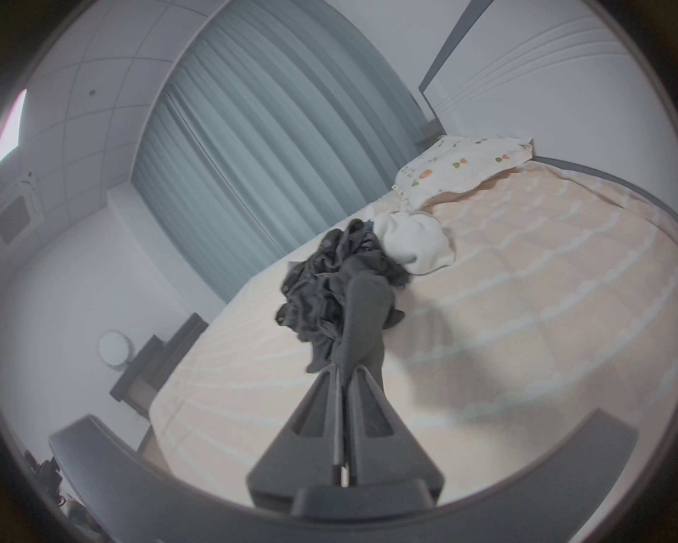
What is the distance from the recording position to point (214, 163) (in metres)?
1.451

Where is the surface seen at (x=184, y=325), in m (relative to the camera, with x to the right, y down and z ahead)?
(-2.197, 0.759, 2.072)

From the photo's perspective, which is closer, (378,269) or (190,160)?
(378,269)

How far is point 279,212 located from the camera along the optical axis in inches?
64.95

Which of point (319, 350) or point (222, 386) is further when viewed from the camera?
point (222, 386)

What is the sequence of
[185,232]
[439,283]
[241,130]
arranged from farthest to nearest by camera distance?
[185,232] → [241,130] → [439,283]

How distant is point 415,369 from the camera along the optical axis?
0.198 meters

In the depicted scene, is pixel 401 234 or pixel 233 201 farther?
pixel 233 201

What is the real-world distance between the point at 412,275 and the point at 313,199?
54.89 inches

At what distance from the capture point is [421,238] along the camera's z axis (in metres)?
0.302

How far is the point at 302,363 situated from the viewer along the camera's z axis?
332mm

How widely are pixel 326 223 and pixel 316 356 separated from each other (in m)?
1.447

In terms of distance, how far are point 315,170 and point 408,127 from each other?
2.669 ft

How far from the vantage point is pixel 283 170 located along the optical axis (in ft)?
4.639

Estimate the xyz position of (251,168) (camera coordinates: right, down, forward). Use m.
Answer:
(-0.800, -0.949, 1.441)

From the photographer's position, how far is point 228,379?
0.438 metres

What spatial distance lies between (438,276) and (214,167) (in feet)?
7.002

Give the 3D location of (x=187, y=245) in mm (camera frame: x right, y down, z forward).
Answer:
(-2197, -394, 2175)

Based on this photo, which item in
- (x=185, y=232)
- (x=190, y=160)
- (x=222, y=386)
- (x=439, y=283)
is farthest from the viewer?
(x=185, y=232)

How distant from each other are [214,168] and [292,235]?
110.0 cm

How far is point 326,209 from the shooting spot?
1.551 m

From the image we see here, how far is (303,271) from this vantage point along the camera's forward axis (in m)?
0.440

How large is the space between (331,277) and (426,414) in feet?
0.861
